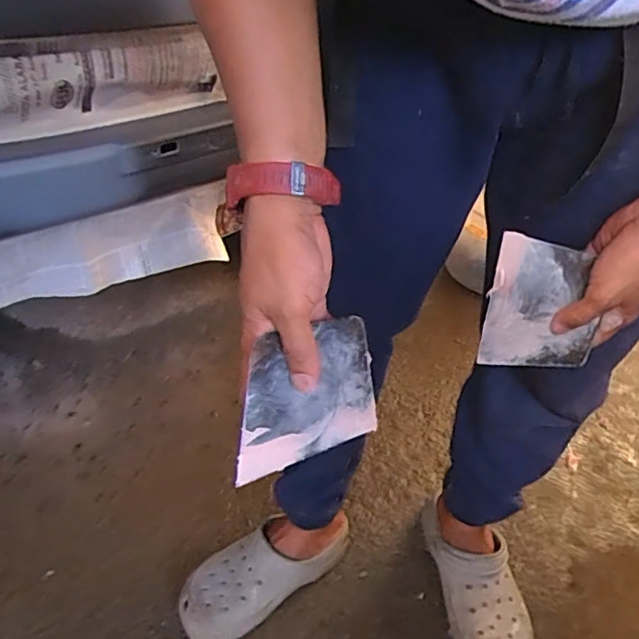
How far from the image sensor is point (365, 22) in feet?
1.492

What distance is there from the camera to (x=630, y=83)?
1.358 feet

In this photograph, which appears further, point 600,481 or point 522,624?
point 600,481

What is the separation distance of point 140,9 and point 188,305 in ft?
2.406

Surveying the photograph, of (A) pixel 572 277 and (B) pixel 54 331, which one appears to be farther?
(B) pixel 54 331

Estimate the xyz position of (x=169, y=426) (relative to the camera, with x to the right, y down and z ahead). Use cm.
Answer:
(-29.3, 20.8, 108.7)

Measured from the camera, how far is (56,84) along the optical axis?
698 millimetres

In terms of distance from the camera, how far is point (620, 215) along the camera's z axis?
1.575ft

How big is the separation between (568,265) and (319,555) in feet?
1.947

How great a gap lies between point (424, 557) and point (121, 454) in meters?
0.566

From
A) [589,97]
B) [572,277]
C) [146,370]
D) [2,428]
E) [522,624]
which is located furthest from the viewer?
[146,370]

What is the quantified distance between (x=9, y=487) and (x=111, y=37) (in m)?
0.726

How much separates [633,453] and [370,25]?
1037mm

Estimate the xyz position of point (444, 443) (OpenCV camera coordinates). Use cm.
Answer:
(24.8, 24.7, 110.6)

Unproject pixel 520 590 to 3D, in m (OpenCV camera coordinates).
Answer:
(0.321, 0.433, 0.891)

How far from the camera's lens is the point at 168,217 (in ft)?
3.396

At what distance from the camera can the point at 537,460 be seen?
29.39 inches

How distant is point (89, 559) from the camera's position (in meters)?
0.875

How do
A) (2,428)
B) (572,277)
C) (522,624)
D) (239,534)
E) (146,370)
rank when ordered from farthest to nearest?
(146,370)
(2,428)
(239,534)
(522,624)
(572,277)

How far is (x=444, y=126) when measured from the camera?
19.57 inches

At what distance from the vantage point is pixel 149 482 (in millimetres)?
992

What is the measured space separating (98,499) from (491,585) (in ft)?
2.137

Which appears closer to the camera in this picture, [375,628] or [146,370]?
[375,628]
